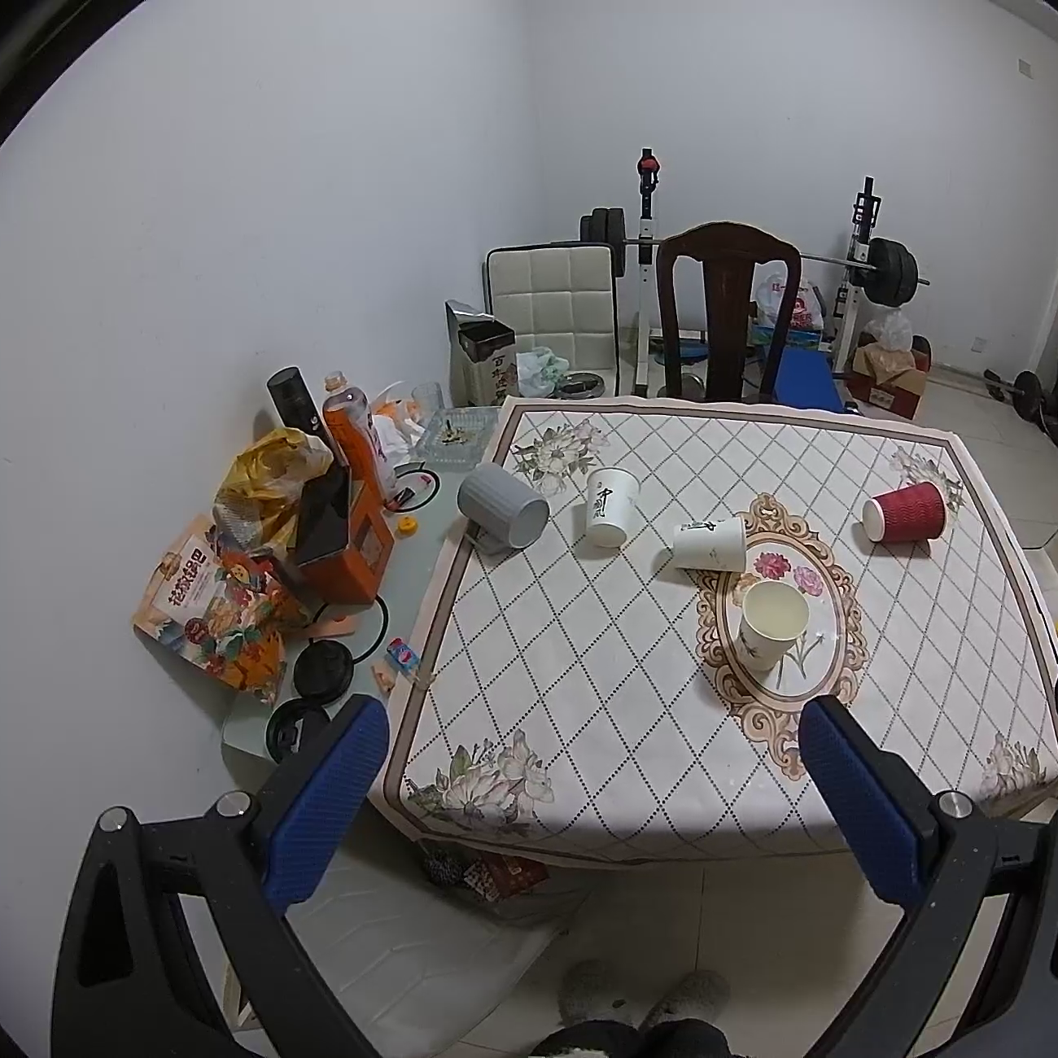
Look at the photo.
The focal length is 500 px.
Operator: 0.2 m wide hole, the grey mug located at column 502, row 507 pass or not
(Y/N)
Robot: Y
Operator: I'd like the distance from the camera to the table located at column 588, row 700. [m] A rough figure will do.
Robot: 0.53
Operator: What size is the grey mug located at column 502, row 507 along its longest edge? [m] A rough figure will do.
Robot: 0.13
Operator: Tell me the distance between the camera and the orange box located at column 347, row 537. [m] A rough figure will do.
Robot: 0.54
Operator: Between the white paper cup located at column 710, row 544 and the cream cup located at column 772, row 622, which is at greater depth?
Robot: white paper cup
